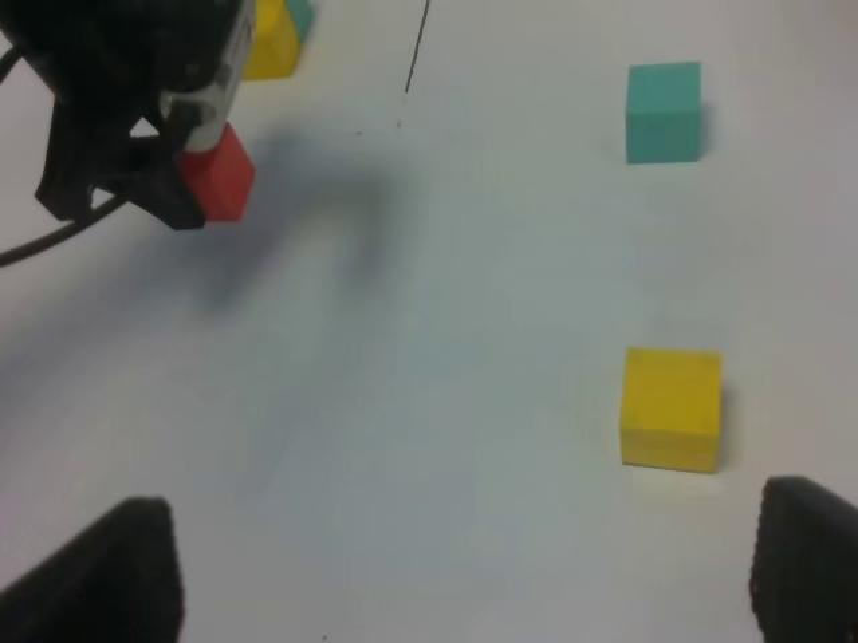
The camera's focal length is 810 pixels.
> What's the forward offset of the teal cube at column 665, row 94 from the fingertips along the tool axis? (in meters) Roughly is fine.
Roughly 0.37 meters.
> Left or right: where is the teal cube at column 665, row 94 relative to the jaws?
Right.
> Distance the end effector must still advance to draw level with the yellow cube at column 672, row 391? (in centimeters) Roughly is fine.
Roughly 21 centimeters.
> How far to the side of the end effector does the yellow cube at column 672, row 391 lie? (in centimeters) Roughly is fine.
Right by 11 centimeters.
